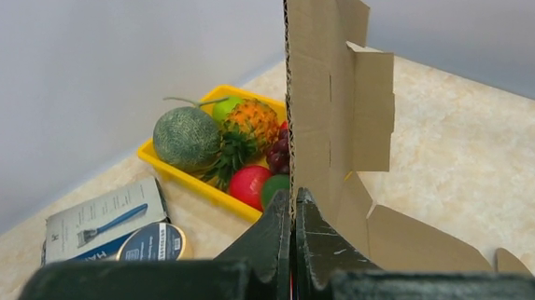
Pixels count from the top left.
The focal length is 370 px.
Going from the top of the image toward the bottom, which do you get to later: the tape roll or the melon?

the tape roll

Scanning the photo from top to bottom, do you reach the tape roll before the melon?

no

